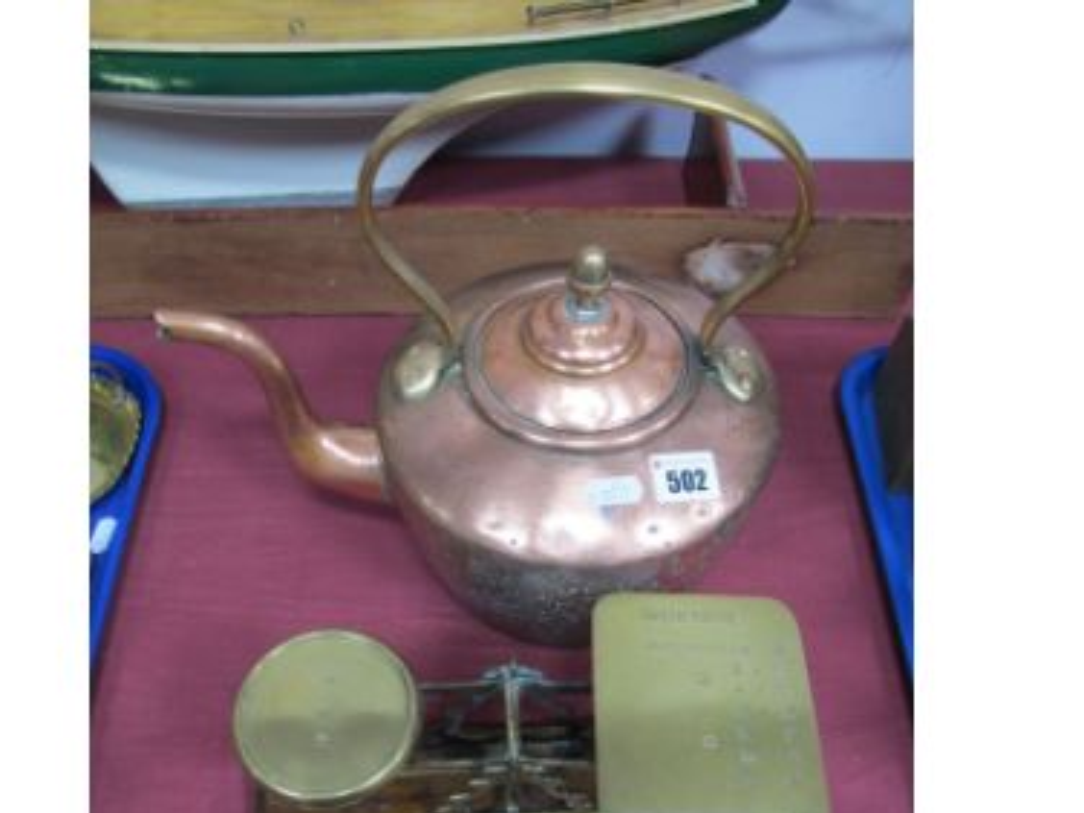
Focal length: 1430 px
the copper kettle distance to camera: 64 centimetres
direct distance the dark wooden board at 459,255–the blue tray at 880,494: 29 centimetres
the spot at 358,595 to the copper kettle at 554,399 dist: 22 centimetres
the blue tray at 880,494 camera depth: 84 centimetres
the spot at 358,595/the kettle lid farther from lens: the spot at 358,595
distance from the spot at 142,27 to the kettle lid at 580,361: 42 centimetres
